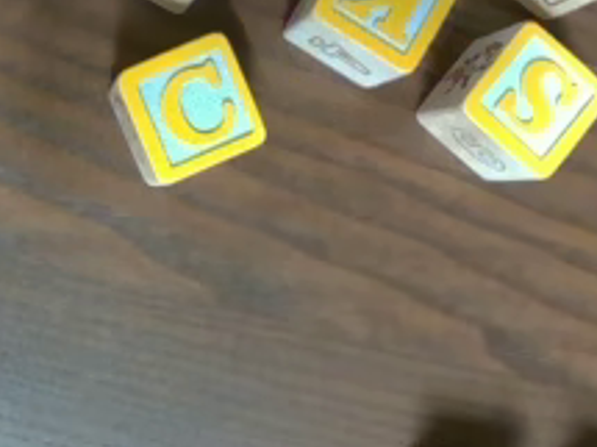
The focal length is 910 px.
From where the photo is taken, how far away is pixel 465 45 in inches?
10.74

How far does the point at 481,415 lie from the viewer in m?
0.28

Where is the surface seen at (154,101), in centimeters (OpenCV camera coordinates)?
(-3.6, -3.0, 21.9)

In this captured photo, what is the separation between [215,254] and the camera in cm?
25.4

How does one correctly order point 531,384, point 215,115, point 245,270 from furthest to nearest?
point 531,384
point 245,270
point 215,115

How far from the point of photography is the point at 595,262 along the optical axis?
284 mm

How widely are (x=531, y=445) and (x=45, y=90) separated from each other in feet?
0.57

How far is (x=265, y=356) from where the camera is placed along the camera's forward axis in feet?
0.85

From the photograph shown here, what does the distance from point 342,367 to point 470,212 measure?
0.06 meters

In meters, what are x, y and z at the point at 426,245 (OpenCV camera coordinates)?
(0.035, 0.006, 0.270)

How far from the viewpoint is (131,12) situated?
0.25 meters

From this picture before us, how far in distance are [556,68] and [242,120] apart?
0.268 ft

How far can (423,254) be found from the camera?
270 millimetres

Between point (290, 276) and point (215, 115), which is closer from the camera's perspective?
point (215, 115)

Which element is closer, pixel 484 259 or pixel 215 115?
pixel 215 115

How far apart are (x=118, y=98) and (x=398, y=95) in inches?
3.34

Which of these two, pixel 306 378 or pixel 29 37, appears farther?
pixel 306 378

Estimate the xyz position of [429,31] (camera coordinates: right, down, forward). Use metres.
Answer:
(0.031, -0.048, 0.237)

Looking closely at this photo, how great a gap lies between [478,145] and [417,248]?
35 mm

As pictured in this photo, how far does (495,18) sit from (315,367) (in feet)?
0.37

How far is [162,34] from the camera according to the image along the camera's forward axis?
0.817 ft

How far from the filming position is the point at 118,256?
247 mm

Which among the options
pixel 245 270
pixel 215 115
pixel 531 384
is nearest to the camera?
pixel 215 115
